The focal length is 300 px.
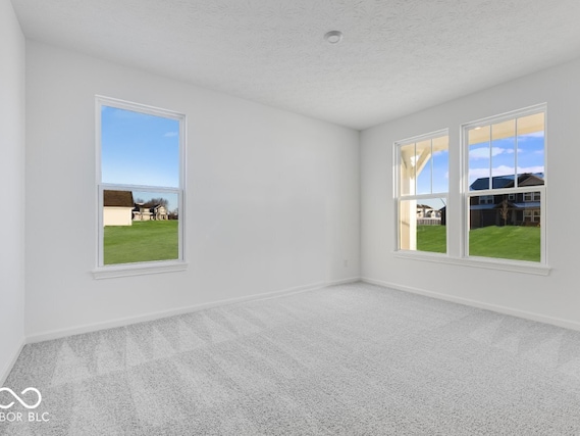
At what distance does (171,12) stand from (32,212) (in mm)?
2125

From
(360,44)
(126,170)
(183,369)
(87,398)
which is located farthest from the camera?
(126,170)

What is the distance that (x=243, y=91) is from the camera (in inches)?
151

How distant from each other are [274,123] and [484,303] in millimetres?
3656

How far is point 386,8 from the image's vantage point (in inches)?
90.9

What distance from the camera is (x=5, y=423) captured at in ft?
5.59

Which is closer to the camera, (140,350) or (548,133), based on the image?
(140,350)

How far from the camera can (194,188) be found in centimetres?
368

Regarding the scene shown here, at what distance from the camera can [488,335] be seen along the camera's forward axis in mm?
2866

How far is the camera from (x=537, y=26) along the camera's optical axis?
2.47 m

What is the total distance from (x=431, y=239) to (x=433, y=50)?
8.62 feet

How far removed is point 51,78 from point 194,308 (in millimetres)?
2740

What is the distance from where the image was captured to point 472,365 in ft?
7.52

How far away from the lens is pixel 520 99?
3.39 m

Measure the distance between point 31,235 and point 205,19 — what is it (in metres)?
2.42

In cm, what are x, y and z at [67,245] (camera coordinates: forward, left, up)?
(292, 211, -26)

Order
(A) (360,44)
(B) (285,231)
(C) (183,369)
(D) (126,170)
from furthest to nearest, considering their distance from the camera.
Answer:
1. (B) (285,231)
2. (D) (126,170)
3. (A) (360,44)
4. (C) (183,369)

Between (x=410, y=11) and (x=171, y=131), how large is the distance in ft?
9.00

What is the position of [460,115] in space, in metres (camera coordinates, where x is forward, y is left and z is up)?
(3.96, -2.26, 1.35)

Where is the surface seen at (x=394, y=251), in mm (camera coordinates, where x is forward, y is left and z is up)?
(4820, -1688, -538)

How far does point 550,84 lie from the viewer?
10.4ft

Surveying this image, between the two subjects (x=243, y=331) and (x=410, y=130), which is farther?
(x=410, y=130)

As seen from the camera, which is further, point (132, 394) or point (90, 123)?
point (90, 123)
